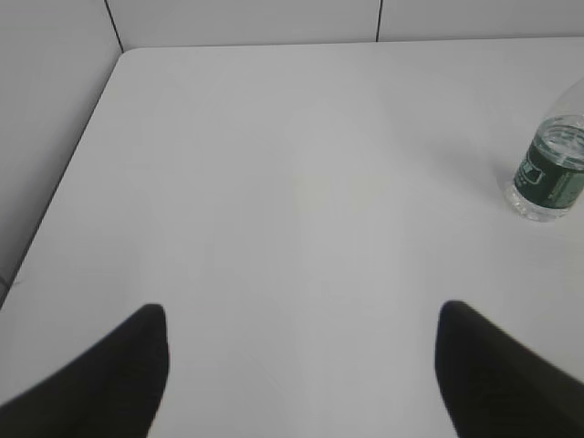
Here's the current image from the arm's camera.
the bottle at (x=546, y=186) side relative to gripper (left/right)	Right
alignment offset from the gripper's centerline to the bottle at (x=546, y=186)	Right 23 centimeters; down 6 centimeters
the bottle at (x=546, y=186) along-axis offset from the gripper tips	30 centimeters
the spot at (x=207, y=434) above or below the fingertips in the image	Below
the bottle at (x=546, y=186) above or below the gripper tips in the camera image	Above
